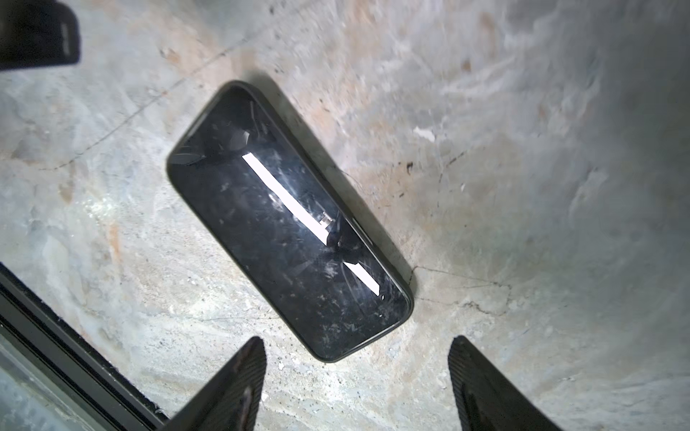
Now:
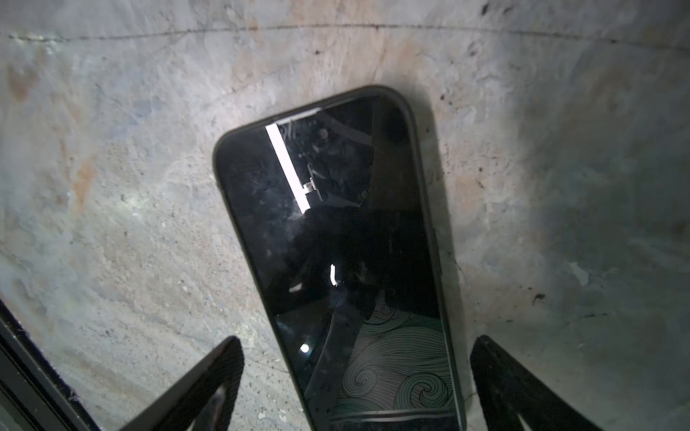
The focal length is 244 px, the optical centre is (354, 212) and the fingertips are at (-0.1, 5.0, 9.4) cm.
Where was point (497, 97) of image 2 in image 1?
[305, 52]
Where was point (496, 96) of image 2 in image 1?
[304, 52]
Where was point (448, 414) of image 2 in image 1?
[390, 288]
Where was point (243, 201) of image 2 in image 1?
[194, 194]
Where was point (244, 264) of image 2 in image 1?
[218, 244]
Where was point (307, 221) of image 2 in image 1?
[232, 186]
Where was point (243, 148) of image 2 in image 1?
[180, 160]
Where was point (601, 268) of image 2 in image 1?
[436, 122]
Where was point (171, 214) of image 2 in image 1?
[166, 232]
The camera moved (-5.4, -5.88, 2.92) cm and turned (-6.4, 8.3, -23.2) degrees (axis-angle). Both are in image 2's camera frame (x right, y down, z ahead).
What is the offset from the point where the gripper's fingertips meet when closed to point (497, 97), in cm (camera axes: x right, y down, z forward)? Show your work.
Match in image 1: (305, 52)
Lens distortion: small
Without the rotation = (305, 52) rotated by (6.4, -8.3, 23.2) degrees = (344, -9)
Shift in x = 344 - 497 = -153 px
Pixels from centre = 344 - 354 = -10 px
Depth = (focal length * move right - pixels from centre * move ahead) / shift = (244 * (-5.4) - (-10) * 2.92) / (-153) = (-1317.6 - (-29.2)) / (-153) = -1288.4 / (-153) = 8.4 cm
Right of the camera ≈ 4.9 cm
Down from the camera ≈ -3.7 cm
Offset = (right, down, depth) - fingertips = (4.9, -3.7, 8.4) - (-0.1, 5.0, 9.4) = (5.0, -8.7, -1.0) cm
Between the fingers? no
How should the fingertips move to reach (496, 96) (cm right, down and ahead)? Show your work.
Match in image 1: (304, 52)
Lens distortion: small
Without the rotation = (304, 52) rotated by (6.4, -8.3, 23.2) degrees = (343, -9)
Shift in x = 343 - 496 = -153 px
Pixels from centre = 343 - 354 = -11 px
Depth = (focal length * move right - pixels from centre * move ahead) / shift = (244 * (-5.4) - (-11) * 2.92) / (-153) = (-1317.6 - (-32.12)) / (-153) = -1285.48 / (-153) = 8.4 cm
Right of the camera ≈ 4.9 cm
Down from the camera ≈ -3.8 cm
Offset = (right, down, depth) - fingertips = (4.9, -3.8, 8.4) - (-0.1, 5.0, 9.4) = (5.0, -8.8, -1.0) cm
Between the fingers? no
